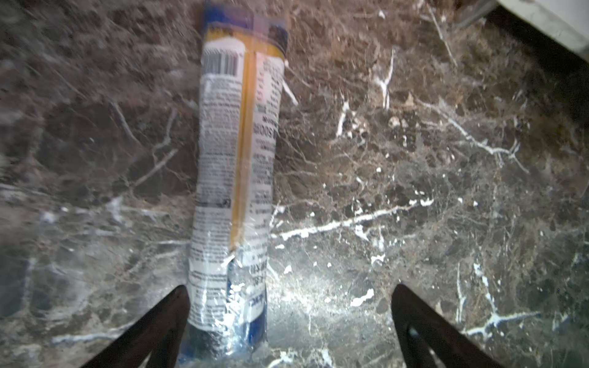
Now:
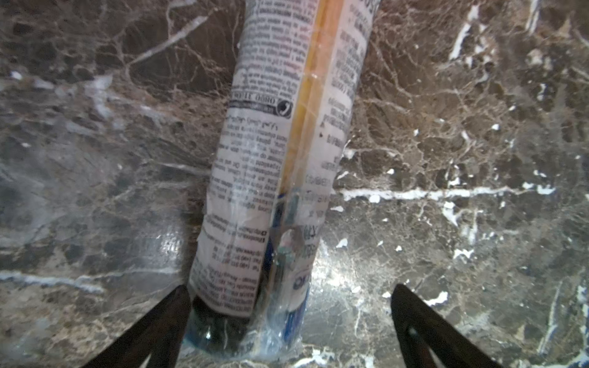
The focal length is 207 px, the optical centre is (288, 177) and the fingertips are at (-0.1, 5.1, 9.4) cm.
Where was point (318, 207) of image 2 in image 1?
[257, 252]
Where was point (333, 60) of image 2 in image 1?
[251, 170]
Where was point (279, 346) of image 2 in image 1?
[246, 346]
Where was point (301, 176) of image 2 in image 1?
[242, 237]
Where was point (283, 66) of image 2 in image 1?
[222, 181]
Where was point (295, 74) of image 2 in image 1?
[230, 183]
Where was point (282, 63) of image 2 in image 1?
[222, 179]
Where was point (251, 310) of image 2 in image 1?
[223, 325]
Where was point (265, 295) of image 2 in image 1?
[231, 314]
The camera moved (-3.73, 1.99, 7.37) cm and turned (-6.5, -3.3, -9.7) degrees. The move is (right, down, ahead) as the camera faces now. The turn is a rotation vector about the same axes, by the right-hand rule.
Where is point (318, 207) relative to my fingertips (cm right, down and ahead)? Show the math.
Same point in image 1: (257, 252)
Lens distortion: small
With the camera's turn undone = (257, 252) rotated by (6.5, 3.3, 9.7) degrees = (260, 221)
Shift in x = 260 - 318 = -58 px
Pixels from centre = 260 - 288 = -28 px
Depth = (focal length * move right - pixels from centre * move ahead) / shift = (207 * (-3.73) - (-28) * 7.37) / (-58) = (-772.11 - (-206.36)) / (-58) = -565.75 / (-58) = 9.8 cm
Right of the camera = (x - centre x) * depth / focal length = (318 - 288) * 9.8 / 207 = 1.4 cm
Down from the camera = (y - centre y) * depth / focal length = (207 - 177) * 9.8 / 207 = 1.4 cm
From the fingertips = (right, down, depth) - fingertips = (1.4, 1.4, 9.8) - (-0.1, 5.1, 9.4) = (1.5, -3.7, 0.4) cm
Between the fingers? no
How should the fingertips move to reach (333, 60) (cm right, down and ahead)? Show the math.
Same point in image 1: (251, 170)
Lens distortion: small
With the camera's turn undone = (251, 170) rotated by (6.5, 3.3, 9.7) degrees = (266, 141)
Shift in y = 141 - 60 = 81 px
Pixels from centre = 141 - 177 = -36 px
Depth = (focal length * move down - pixels from centre * move ahead) / shift = (207 * 1.99 - (-36) * 7.37) / 81 = (411.93 - (-265.32)) / 81 = 677.25 / 81 = 8.4 cm
Right of the camera ~ 1.8 cm
Down from the camera ~ -4.4 cm
From the fingertips = (right, down, depth) - fingertips = (1.8, -4.4, 8.4) - (-0.1, 5.1, 9.4) = (1.9, -9.5, -1.0) cm
Between the fingers? no
